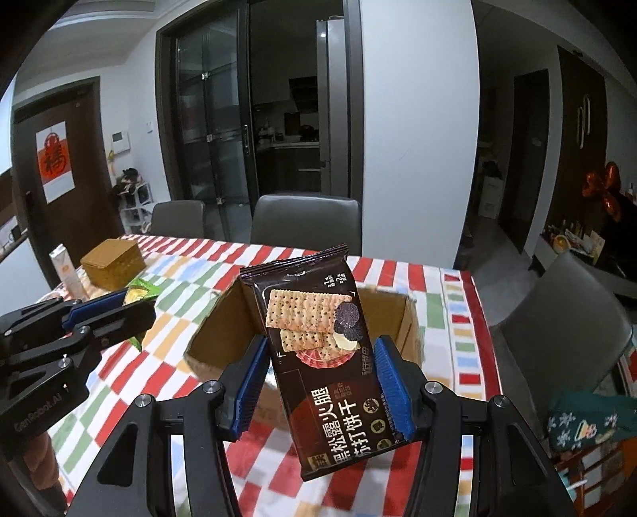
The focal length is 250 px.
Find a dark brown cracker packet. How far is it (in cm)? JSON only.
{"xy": [308, 302], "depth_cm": 11.9}
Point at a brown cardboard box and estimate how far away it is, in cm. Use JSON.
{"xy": [222, 340], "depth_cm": 29.0}
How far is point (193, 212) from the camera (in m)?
0.815
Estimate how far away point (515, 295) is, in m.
1.529
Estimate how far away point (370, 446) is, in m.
0.093
